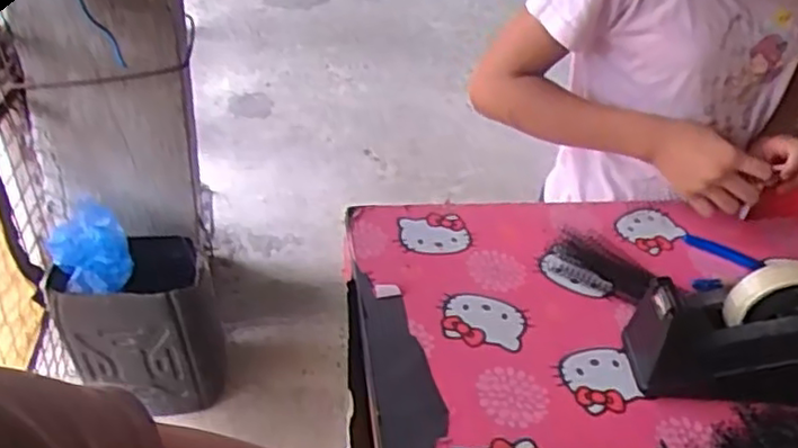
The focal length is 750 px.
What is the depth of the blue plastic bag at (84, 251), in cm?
151.5
